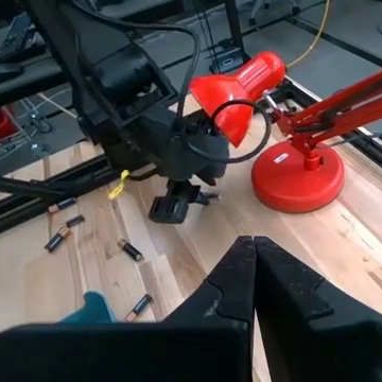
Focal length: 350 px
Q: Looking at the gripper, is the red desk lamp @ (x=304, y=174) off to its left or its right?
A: Right
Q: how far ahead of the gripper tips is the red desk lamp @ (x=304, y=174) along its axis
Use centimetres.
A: About 41.5 centimetres
